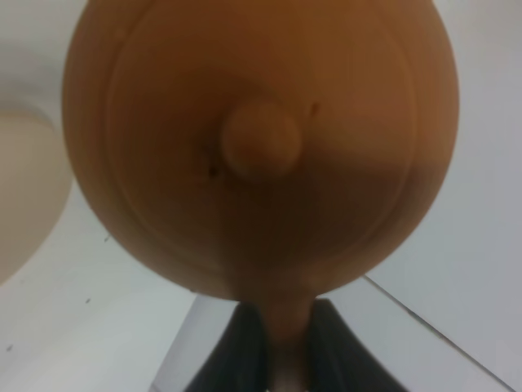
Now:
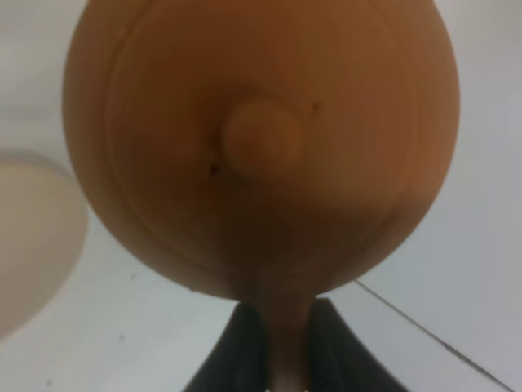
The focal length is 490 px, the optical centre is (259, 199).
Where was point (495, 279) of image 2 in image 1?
[469, 252]
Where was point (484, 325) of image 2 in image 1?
[451, 295]
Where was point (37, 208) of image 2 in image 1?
[25, 156]
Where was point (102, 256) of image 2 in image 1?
[84, 212]
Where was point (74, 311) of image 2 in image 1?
[48, 271]
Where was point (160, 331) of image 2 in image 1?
[128, 290]
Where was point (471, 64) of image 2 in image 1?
[475, 32]
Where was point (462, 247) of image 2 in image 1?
[440, 218]
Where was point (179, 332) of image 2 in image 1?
[145, 291]
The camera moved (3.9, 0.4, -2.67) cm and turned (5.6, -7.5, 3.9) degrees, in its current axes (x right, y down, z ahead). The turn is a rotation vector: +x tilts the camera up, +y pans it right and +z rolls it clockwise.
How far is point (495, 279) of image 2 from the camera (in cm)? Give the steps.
In image 1: (469, 252)
Lens distortion: small
Without the rotation = (469, 252) rotated by (-5.6, 7.5, -3.9) degrees = (559, 289)
Disparity in x = 559 - 495 = 64 px
Pixels from centre = 559 - 259 = 300 px
Depth = (focal length * move right - pixels from centre * move ahead) / disparity = (490 * 3.9 - 300 * (-2.67)) / 64 = (1911 - (-801)) / 64 = 2712 / 64 = 42.4 cm
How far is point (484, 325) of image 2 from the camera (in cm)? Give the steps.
In image 1: (451, 295)
Lens distortion: small
Without the rotation = (451, 295) rotated by (-5.6, 7.5, -3.9) degrees = (544, 337)
Disparity in x = 544 - 484 = 60 px
Pixels from centre = 544 - 259 = 285 px
Depth = (focal length * move right - pixels from centre * move ahead) / disparity = (490 * 3.9 - 285 * (-2.67)) / 60 = (1911 - (-760.95)) / 60 = 2671.95 / 60 = 44.5 cm
